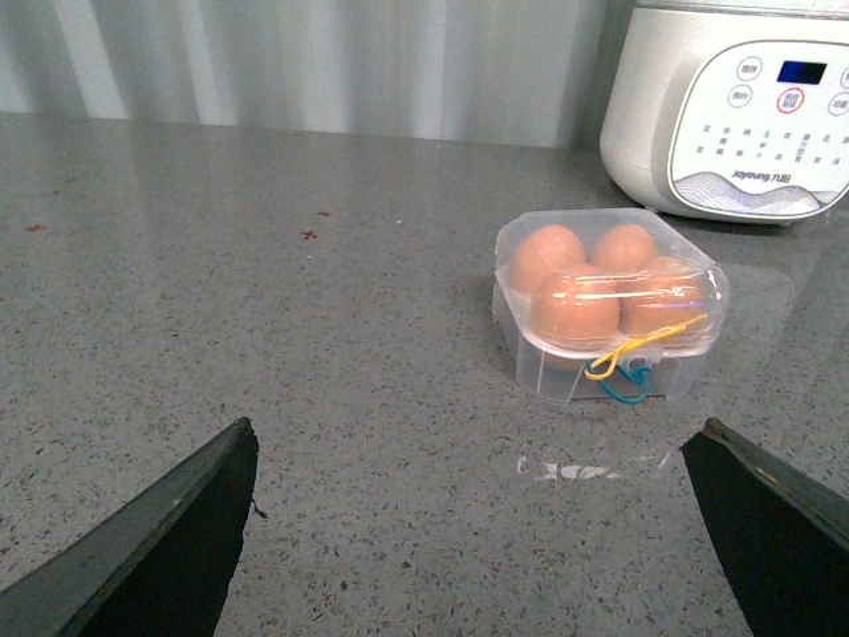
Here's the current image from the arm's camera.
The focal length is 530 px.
Measured from the camera, the box @ <593, 284> is twenty-five centimetres away.
The top egg @ <552, 248> appears at a camera distance of twenty-nine centimetres.
The side-to-side move that centers the gripper on the box @ <593, 284> is seven centimetres right.
In the left-right direction, the top egg @ <552, 248> is displaced from the claw by six centimetres right.
